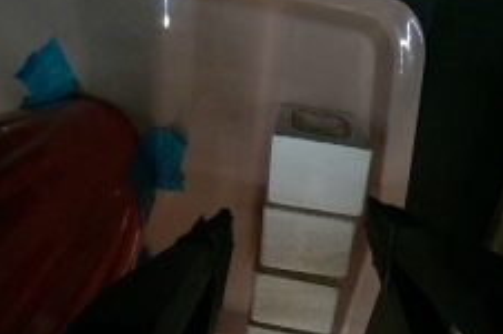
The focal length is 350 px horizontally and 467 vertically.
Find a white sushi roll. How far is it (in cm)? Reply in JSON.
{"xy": [308, 252], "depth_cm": 14.2}
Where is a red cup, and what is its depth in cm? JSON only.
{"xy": [63, 230], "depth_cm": 10.8}
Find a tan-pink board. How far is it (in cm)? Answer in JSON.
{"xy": [263, 52], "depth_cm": 15.3}
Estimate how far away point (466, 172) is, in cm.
16.2
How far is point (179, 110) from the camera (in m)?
0.164
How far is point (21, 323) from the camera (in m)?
0.086
